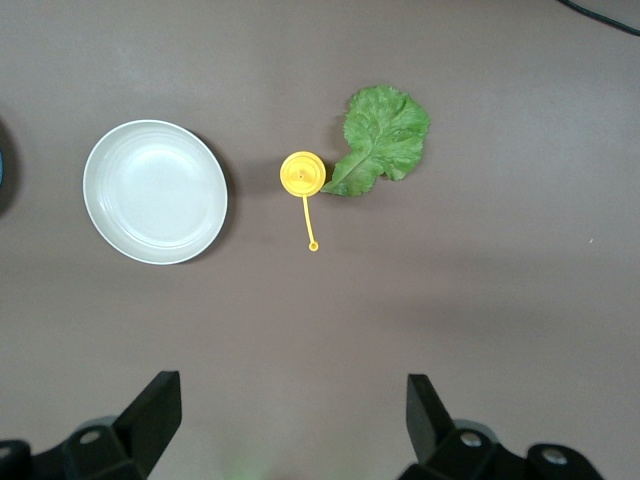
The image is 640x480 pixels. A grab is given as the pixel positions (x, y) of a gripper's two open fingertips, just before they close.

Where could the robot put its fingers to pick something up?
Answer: [[282, 150], [324, 196]]

